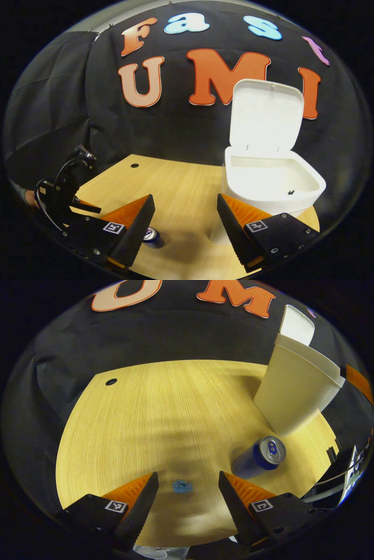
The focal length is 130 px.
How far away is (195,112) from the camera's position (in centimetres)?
53.7

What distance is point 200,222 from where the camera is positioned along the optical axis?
31.2 cm

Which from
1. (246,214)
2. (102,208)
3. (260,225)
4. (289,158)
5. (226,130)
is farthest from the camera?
(226,130)

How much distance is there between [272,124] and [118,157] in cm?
84.6

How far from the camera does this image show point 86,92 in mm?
503

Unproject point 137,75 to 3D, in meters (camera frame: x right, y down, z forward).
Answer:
(-0.249, -0.376, 0.521)

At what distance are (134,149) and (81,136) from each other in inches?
14.78

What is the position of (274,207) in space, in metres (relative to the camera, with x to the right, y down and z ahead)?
(0.118, 0.102, 0.112)

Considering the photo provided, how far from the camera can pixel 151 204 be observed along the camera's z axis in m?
0.13

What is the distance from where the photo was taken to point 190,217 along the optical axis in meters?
0.34

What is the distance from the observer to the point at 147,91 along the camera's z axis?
1.814 feet

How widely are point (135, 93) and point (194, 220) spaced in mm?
691

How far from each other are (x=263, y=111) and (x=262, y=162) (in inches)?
5.78

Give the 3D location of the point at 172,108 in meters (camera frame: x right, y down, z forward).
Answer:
(-0.065, -0.167, 0.560)

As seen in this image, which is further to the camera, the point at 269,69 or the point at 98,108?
the point at 98,108

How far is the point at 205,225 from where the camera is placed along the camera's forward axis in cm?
30.2

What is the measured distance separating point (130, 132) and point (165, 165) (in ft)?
1.04

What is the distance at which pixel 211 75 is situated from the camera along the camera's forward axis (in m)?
0.43

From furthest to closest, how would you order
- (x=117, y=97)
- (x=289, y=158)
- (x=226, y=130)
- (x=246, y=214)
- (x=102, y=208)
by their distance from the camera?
(x=117, y=97), (x=226, y=130), (x=102, y=208), (x=289, y=158), (x=246, y=214)

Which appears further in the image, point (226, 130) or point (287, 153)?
point (226, 130)

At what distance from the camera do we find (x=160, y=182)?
527 millimetres

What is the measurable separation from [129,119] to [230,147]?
0.61m

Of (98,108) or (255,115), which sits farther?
(98,108)
